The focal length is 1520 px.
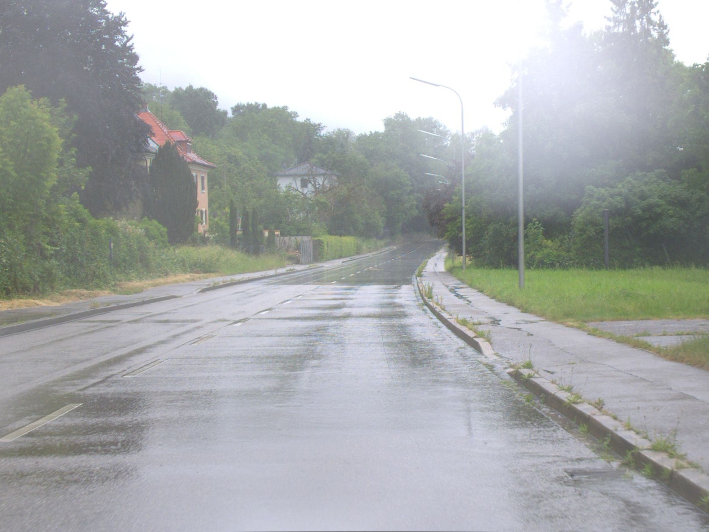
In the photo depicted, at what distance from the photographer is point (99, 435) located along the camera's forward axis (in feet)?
40.5

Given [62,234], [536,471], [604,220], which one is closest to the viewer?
[536,471]

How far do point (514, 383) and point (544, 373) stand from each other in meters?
0.36

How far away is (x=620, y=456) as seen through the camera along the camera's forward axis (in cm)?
1119

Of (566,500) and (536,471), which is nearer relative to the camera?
(566,500)

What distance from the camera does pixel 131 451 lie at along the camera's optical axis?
11.0 m

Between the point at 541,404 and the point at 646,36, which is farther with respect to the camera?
the point at 646,36

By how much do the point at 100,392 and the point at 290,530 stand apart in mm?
7818

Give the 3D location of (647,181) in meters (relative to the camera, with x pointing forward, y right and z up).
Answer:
(64.45, 12.42, 3.56)

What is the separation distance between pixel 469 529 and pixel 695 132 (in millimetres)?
63685

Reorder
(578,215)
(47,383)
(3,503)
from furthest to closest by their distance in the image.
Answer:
(578,215)
(47,383)
(3,503)

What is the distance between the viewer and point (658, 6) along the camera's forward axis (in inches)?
2904

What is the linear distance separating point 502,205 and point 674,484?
65.9 m

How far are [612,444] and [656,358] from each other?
7.07 m

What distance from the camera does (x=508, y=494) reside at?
373 inches

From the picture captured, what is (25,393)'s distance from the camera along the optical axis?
15.6 m

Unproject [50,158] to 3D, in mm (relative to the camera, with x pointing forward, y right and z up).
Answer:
(40970, -8196, 2868)

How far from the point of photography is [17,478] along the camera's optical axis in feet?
32.6

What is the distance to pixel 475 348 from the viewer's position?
23.0 meters

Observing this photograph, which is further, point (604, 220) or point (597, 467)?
point (604, 220)

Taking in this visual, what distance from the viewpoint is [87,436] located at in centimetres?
1225

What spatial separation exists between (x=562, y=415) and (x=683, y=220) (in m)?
49.8

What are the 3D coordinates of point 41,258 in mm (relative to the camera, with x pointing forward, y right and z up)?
(42274, -8712, 203)
